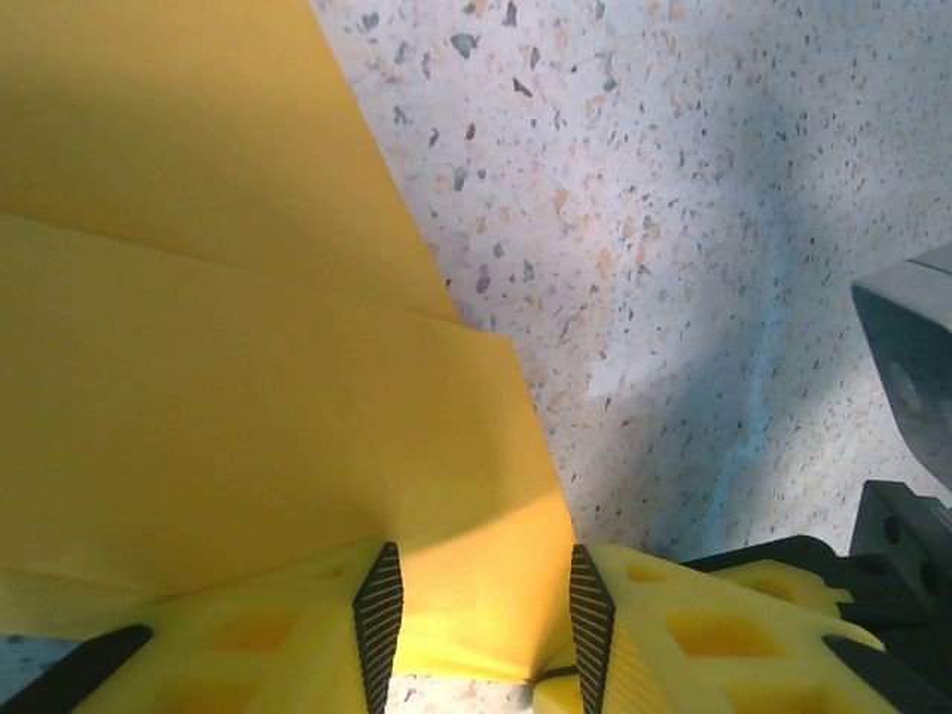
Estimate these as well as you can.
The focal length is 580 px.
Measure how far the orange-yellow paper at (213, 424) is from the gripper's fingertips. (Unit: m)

0.048

